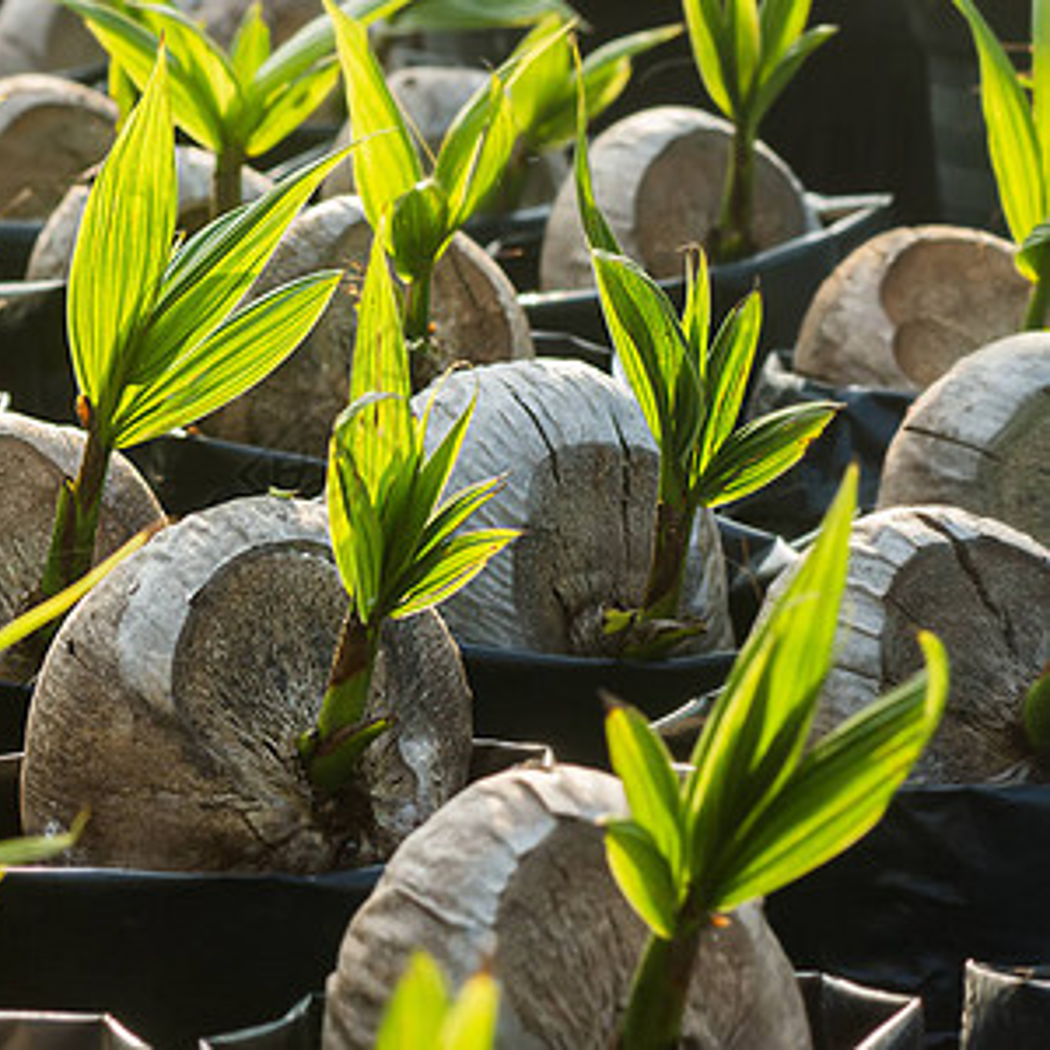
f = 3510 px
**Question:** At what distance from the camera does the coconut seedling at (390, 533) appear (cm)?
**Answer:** 161.6 centimetres

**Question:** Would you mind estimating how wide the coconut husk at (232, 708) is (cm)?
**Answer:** 20.8 centimetres

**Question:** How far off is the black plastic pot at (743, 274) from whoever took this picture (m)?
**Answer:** 2.520 metres

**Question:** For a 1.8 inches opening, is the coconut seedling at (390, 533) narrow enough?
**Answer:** No

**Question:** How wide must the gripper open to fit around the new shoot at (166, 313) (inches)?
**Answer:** 4.6 inches

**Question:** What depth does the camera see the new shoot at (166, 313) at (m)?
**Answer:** 1.768 metres

